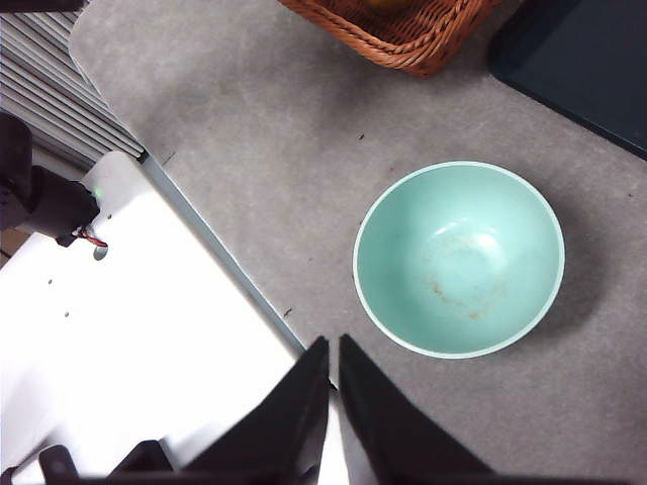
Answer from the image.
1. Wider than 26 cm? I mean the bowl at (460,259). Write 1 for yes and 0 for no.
0
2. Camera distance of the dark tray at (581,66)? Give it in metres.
Close to 0.324 m.
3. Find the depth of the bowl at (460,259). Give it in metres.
Approximately 0.317 m.
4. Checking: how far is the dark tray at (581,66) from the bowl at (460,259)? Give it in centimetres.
Around 16.3 cm, point to point.
